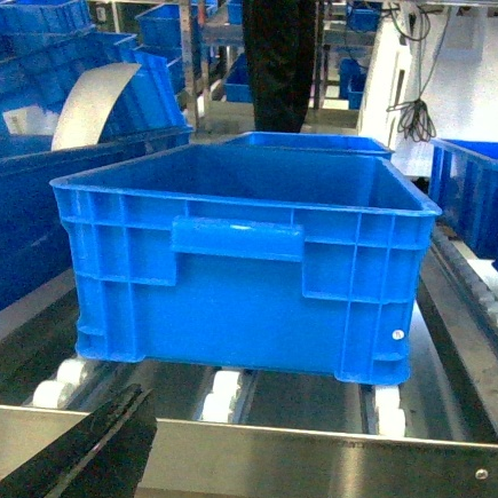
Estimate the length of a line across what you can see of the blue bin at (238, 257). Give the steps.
Physical size ≈ 29.6 cm
Edge pixels: (71, 243), (418, 274)
Size in the image = √((418 − 71)² + (274 − 243)²) = 348 px
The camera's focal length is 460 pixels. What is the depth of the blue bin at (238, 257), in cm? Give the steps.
Distance = focal length × physical size / size in the image = 460 × 29.6 / 348 = 39.1 cm
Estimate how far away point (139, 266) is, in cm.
38.9
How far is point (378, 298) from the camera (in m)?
0.39
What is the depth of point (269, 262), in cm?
38.0
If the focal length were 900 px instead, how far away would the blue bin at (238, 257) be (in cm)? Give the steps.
Distance = focal length × physical size / size in the image = 900 × 29.6 / 348 = 76.6 cm
